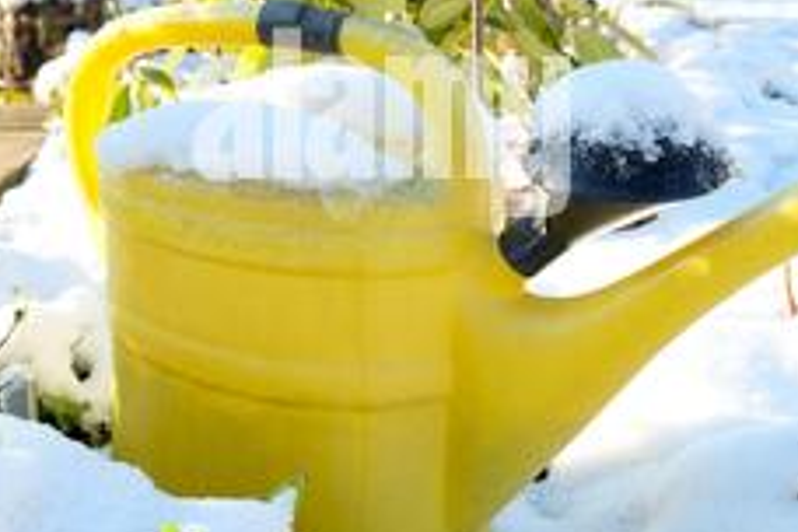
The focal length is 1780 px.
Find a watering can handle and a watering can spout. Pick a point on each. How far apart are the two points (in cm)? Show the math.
Watering can handle: at (274, 36), depth ≈ 116.0 cm
Watering can spout: at (642, 316), depth ≈ 108.8 cm
Gap across the image ≈ 29.0 cm
Depth gap = 116.0 − 108.8 = 7.2 cm
Distance = √(gap across the image² + depth gap²) = √(29.0² + 7.2²) = 29.9 cm
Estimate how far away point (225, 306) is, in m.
1.082
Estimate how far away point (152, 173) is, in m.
1.098
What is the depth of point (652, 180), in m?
1.080
